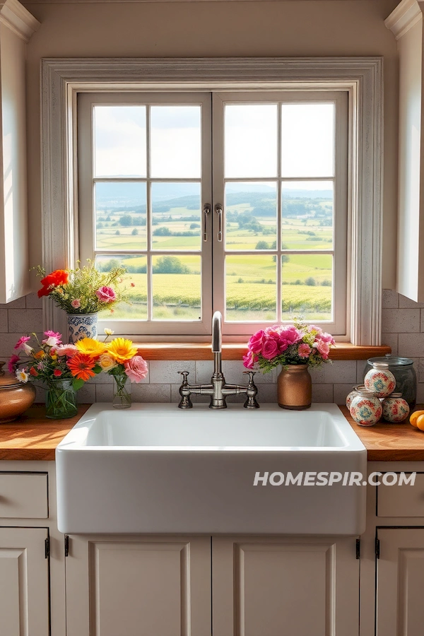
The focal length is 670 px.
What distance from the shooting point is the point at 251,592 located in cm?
211

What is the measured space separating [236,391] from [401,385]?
62 cm

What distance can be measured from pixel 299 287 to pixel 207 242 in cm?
43

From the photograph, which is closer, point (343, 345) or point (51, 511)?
point (51, 511)

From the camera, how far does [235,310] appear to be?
2807mm

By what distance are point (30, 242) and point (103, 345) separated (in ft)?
1.78

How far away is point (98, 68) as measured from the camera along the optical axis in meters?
2.59

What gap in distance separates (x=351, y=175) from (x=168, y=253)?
81 cm

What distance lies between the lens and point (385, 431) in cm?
231

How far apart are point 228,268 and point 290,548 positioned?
1.18m

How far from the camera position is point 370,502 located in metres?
2.11

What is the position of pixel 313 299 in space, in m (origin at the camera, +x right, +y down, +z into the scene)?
(0.43, -0.08, 2.80)

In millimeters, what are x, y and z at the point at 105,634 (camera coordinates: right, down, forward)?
(-343, 1020, 2145)

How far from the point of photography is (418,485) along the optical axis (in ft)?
6.95

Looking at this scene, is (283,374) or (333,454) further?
(283,374)

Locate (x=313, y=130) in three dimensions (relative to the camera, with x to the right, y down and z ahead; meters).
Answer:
(0.42, -0.77, 2.72)

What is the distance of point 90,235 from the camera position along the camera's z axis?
279 cm

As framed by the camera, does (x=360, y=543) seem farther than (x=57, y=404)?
No

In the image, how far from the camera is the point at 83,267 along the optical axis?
2693mm

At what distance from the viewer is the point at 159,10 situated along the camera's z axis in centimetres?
258

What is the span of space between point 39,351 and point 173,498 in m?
0.82
